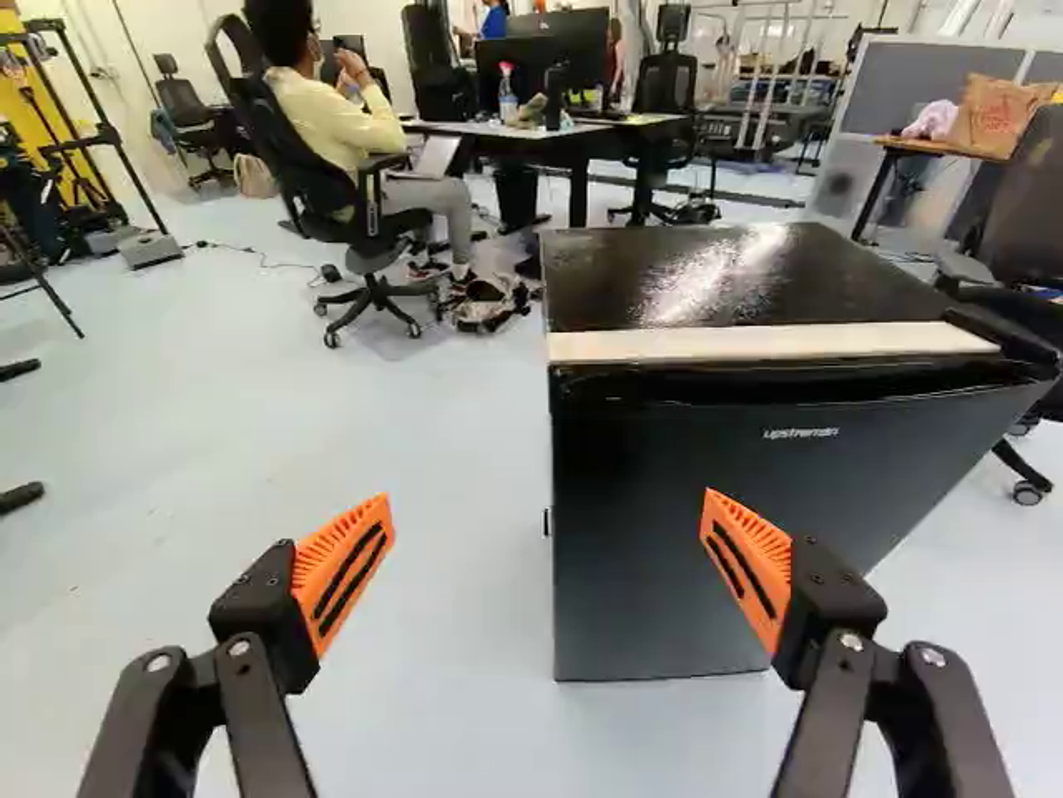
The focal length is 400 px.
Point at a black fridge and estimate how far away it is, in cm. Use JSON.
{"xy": [766, 364], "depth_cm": 34.7}
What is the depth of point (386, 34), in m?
4.911
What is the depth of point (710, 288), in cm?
45.9
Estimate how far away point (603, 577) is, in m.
0.545
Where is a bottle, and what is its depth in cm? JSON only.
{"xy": [507, 100], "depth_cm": 181.9}
